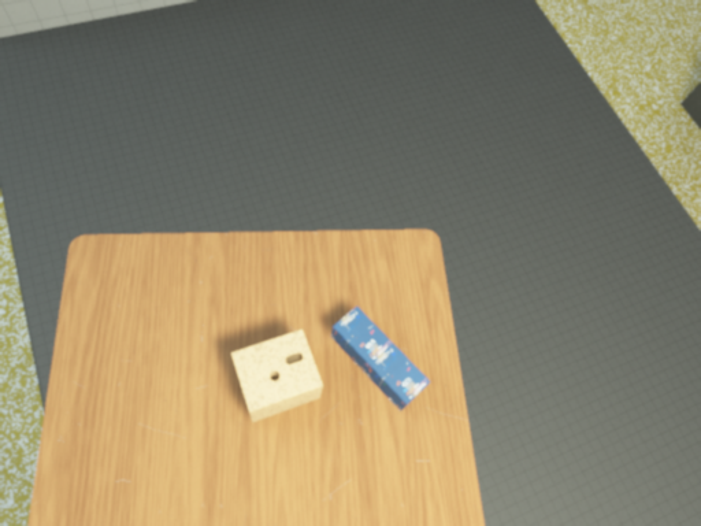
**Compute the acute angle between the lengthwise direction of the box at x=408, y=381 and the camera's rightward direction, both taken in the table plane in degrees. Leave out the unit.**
47

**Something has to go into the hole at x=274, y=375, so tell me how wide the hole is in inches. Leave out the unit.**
0.4

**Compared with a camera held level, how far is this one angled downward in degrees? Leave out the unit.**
64

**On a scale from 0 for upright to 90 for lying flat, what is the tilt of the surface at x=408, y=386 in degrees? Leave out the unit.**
89

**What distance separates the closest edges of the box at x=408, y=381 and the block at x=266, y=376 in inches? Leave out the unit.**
1.3

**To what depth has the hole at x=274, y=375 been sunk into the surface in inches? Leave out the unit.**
0.6

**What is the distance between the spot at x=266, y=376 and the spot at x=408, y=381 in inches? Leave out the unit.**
5.4

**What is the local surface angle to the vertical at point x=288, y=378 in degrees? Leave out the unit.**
89

